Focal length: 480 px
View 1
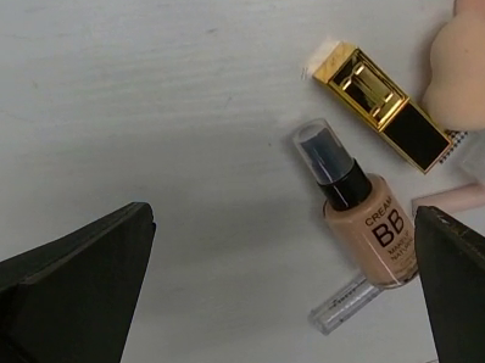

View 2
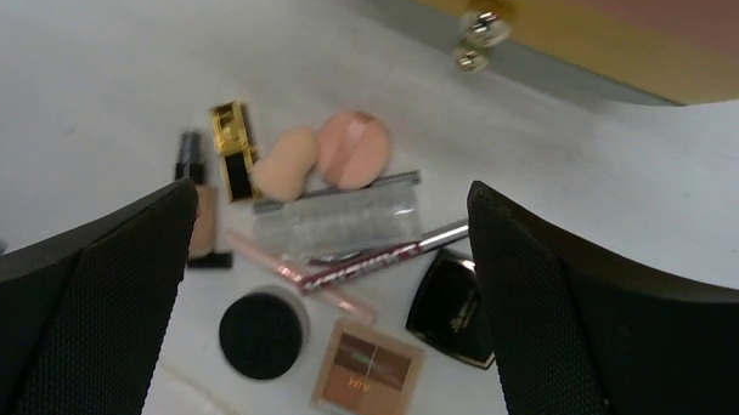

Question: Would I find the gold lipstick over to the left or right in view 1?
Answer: right

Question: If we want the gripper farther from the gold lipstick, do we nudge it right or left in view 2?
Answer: right

